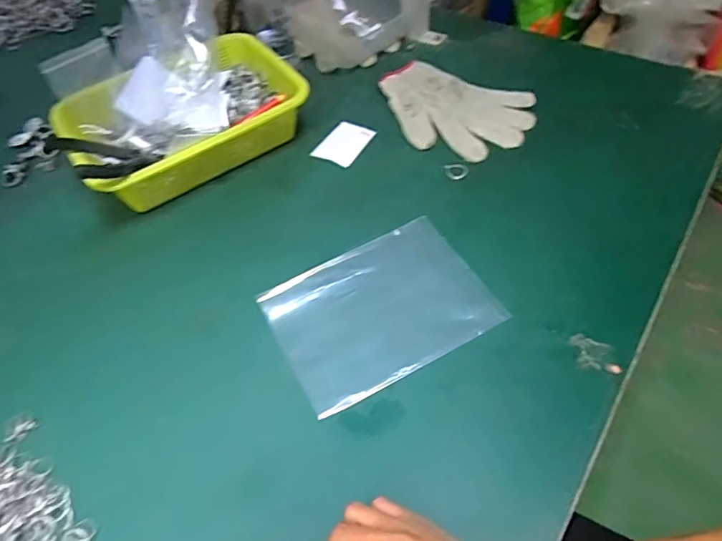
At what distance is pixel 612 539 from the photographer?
0.473m

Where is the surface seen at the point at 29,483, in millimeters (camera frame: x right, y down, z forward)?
(-269, 172, 415)

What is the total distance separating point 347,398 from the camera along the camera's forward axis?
44.4cm

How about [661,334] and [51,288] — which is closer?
[51,288]

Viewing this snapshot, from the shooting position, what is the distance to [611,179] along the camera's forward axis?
1.887ft

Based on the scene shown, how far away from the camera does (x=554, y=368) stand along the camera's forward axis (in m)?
0.457

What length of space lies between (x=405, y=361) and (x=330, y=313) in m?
0.088

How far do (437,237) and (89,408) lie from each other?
371 millimetres

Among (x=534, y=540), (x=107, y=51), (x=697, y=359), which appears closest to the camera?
(x=534, y=540)

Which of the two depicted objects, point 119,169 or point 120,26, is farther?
point 120,26

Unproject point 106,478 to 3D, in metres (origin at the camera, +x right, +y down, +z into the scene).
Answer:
(-0.211, 0.173, 0.426)

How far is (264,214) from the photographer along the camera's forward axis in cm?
59.5

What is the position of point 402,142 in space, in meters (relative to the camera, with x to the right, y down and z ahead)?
(0.052, -0.161, 0.647)

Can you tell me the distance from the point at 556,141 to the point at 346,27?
374mm

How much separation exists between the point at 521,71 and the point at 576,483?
0.594m

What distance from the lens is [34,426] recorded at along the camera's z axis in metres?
0.449

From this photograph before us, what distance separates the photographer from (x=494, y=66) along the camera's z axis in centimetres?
80.0

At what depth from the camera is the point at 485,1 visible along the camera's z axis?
2.034 m

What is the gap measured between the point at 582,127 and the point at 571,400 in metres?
0.354

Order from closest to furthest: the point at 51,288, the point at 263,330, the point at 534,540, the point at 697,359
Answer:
the point at 534,540 → the point at 263,330 → the point at 51,288 → the point at 697,359

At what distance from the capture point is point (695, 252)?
1468 mm

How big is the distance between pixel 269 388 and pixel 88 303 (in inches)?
9.15
